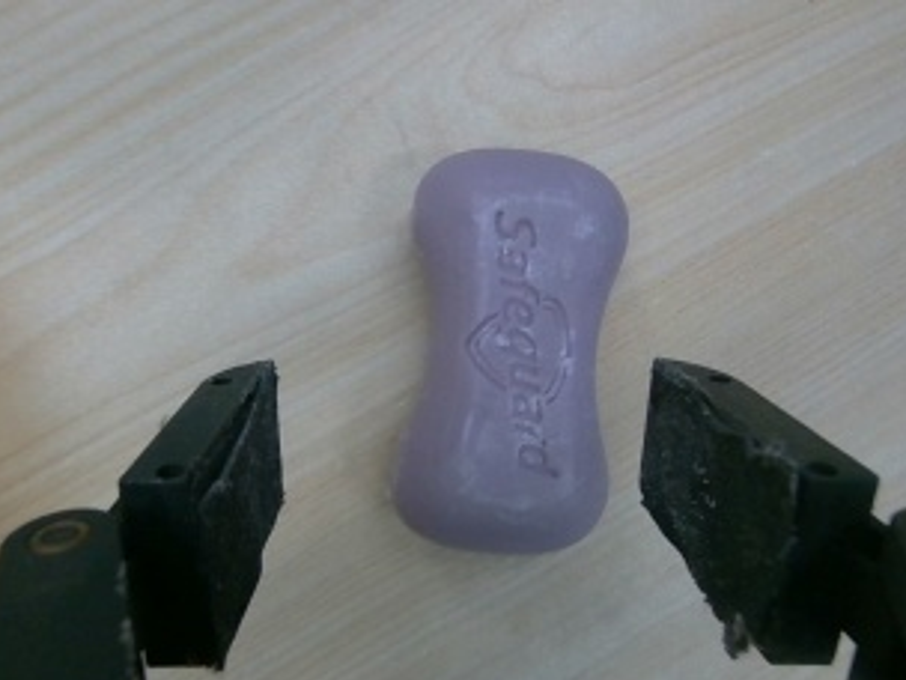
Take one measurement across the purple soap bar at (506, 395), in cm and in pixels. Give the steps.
True size: about 9.4 cm
Edge pixels: (496, 551), (524, 152)
Apparent size = sqrt((524 - 496)^2 + (551 - 152)^2) = 400 px
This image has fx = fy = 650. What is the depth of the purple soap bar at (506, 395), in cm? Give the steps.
Depth = focal length * true size / apparent size = 650 * 9.4 / 400 = 15.3 cm
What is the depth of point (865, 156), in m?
0.196
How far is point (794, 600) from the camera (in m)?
0.071
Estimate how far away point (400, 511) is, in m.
0.154
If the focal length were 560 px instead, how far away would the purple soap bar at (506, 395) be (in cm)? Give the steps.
Depth = focal length * true size / apparent size = 560 * 9.4 / 400 = 13.2 cm
